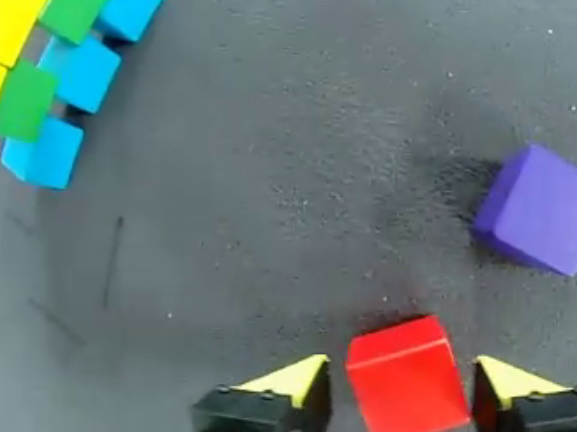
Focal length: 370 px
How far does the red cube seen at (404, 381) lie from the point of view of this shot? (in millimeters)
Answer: 92 millimeters
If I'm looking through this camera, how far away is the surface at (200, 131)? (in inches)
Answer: 5.7 inches
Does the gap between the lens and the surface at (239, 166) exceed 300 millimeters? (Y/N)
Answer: N
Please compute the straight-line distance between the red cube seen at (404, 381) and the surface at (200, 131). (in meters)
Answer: 0.116 meters
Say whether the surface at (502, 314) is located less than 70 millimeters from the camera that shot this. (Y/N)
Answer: N
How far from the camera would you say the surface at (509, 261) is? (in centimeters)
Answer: 11.2 centimeters
